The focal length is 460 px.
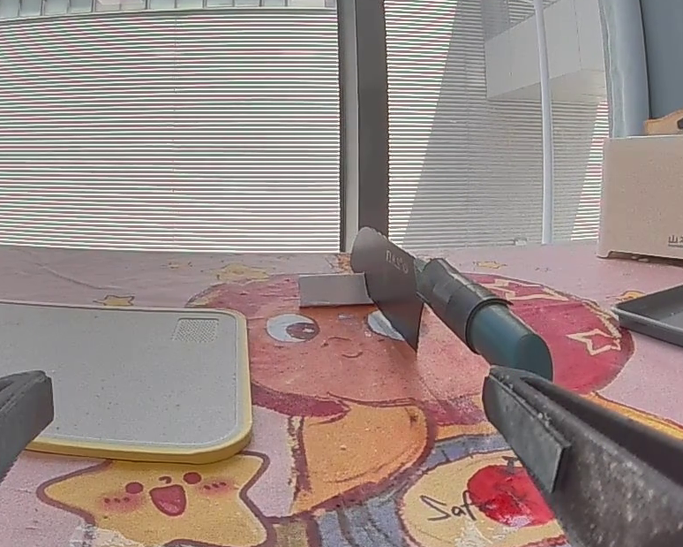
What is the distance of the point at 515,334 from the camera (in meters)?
0.167

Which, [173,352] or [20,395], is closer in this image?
[20,395]

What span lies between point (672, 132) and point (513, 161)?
572mm

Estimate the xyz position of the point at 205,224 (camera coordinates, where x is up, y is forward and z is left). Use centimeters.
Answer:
(9.2, 89.5, 26.9)

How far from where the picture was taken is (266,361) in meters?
0.245

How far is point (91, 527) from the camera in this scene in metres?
0.116

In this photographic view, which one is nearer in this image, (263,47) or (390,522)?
(390,522)

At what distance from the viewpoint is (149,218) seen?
871mm

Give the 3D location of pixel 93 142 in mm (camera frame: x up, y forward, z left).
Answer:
(248, 812, 493)

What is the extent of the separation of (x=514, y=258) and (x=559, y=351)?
0.265m

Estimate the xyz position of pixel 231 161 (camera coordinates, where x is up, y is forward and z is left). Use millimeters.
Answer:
(217, 872, 213)

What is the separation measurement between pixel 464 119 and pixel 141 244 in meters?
0.725

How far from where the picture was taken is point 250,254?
0.519m

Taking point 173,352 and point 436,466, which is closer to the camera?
point 436,466

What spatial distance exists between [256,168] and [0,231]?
22.71 inches

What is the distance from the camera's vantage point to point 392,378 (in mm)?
232

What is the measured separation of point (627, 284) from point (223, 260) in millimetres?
386

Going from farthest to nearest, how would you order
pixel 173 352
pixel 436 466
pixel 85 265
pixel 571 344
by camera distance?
pixel 85 265
pixel 571 344
pixel 173 352
pixel 436 466

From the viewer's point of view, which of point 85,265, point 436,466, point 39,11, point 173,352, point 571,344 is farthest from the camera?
point 39,11

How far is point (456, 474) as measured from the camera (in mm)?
158

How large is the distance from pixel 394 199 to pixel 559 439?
0.906 meters

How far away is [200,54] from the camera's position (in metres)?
0.807

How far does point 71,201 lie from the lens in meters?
0.833
